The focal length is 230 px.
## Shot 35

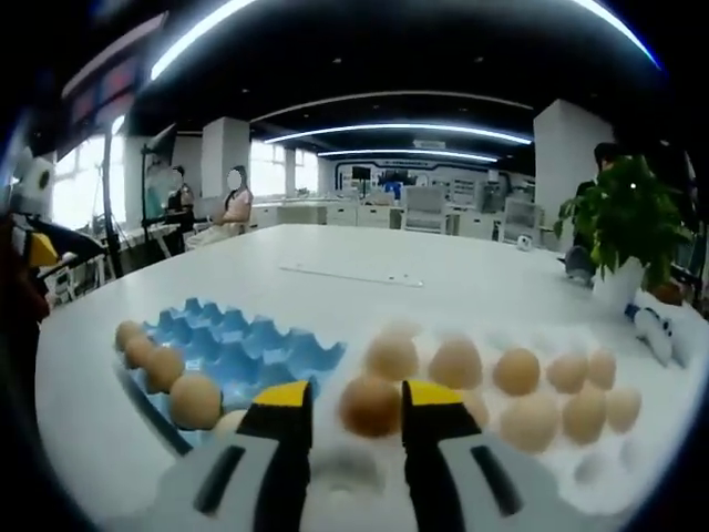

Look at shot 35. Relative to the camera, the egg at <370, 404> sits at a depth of 0.12 m.
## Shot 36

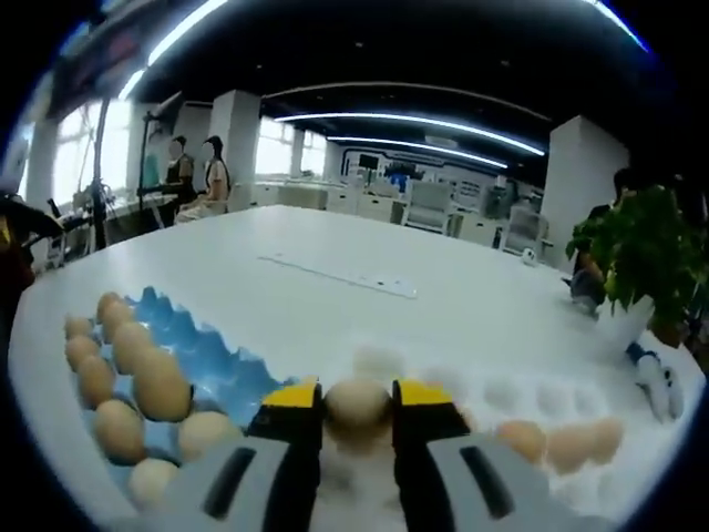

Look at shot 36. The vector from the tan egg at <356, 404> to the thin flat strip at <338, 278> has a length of 0.28 m.
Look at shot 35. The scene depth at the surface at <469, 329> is 0.26 m.
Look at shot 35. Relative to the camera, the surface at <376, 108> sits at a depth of 3.53 m.
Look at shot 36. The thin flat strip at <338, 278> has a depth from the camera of 0.37 m.
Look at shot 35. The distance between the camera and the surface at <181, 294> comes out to 0.34 m.
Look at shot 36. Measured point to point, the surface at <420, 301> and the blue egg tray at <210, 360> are 0.28 m apart.
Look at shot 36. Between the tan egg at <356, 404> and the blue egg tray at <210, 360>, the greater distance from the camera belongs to the blue egg tray.
